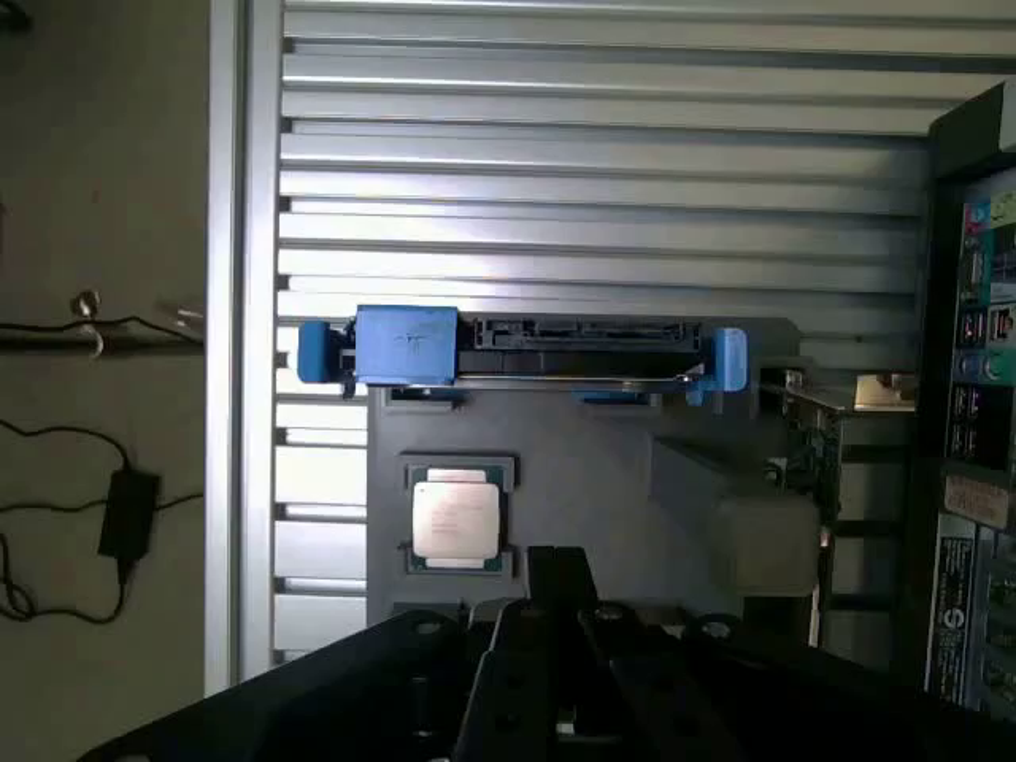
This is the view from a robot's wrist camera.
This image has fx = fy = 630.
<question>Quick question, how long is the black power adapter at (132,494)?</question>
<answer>Approx. 22.4 centimeters.</answer>
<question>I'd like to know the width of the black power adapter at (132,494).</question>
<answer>Approx. 9.3 centimeters.</answer>
